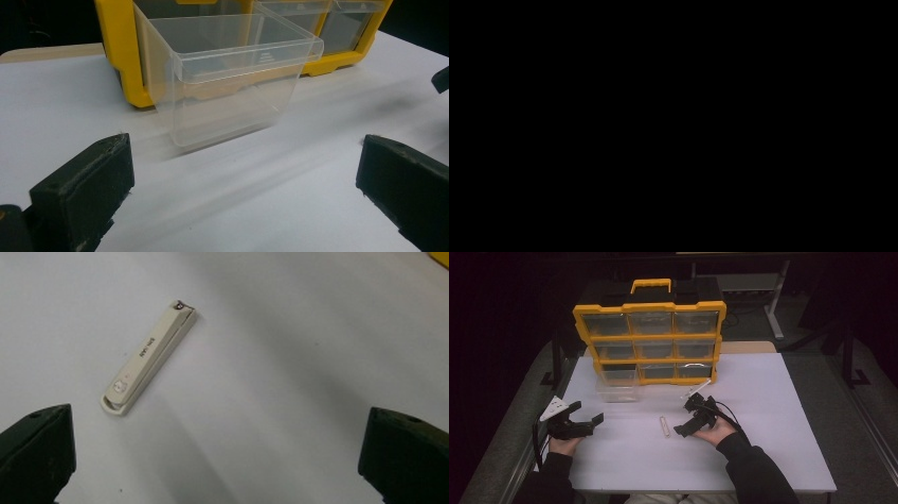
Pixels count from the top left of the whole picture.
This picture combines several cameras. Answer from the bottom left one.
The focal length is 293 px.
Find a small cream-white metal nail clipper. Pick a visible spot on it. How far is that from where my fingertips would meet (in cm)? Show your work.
Where the fingertips would meet: pixel (210, 408), depth: about 11.2 cm
Small cream-white metal nail clipper: pixel (149, 357), depth: about 15.1 cm
Ahead = object depth - fingertip depth = 15.1 - 11.2 = 3.9 cm
Right of the fingertips: about -2.8 cm
Down from the fingertips: about -2.4 cm
Distance = sqrt(ahead^2 + right^2 + down^2) = sqrt(3.9^2 + (-2.8)^2 + (-2.4)^2) = 5.4 cm
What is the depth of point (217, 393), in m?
0.154
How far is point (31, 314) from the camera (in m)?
0.185
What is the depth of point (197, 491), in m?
0.140
